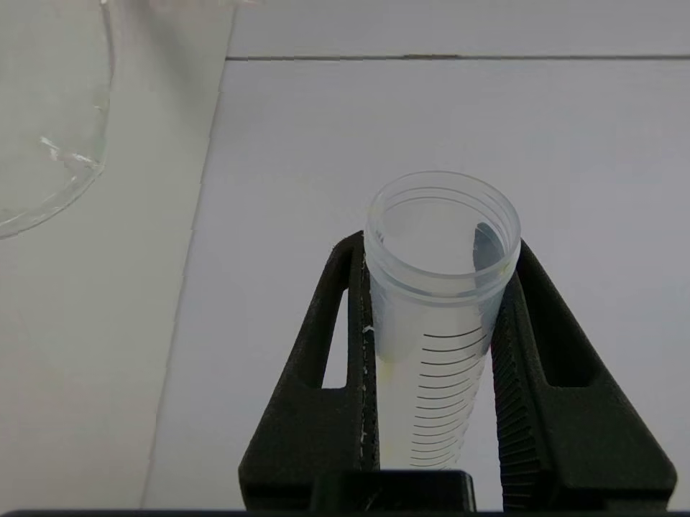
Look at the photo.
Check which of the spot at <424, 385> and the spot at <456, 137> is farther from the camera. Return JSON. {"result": "spot at <456, 137>"}
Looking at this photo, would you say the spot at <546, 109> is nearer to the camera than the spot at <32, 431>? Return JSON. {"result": false}
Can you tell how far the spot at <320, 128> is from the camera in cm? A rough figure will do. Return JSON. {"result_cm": 37}
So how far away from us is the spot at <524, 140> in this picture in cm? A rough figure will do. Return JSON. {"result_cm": 34}
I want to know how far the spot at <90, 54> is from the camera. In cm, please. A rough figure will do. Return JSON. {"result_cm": 26}
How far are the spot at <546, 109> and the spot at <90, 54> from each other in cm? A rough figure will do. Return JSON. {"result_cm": 30}
